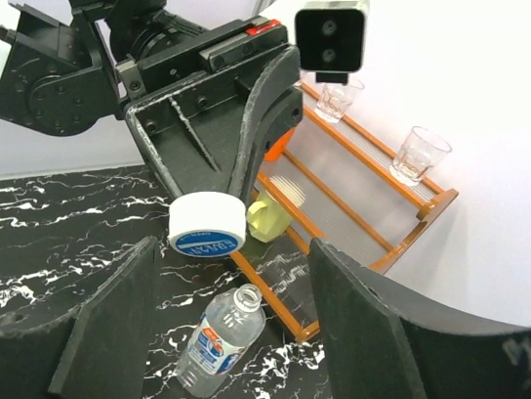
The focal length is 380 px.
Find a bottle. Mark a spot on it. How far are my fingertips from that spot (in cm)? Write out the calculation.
Where the fingertips would meet: pixel (231, 244), depth ~ 14.9 cm
Bottle: pixel (230, 325), depth ~ 42.8 cm
Ahead = object depth - fingertip depth = 42.8 - 14.9 = 27.9 cm
Right of the fingertips ~ -0.4 cm
Down from the fingertips ~ 12.6 cm
Distance = sqrt(ahead**2 + right**2 + down**2) = sqrt(27.9**2 + (-0.4)**2 + 12.6**2) = 30.6 cm
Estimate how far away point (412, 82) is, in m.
0.624
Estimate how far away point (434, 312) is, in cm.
7.5
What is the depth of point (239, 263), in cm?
70.5
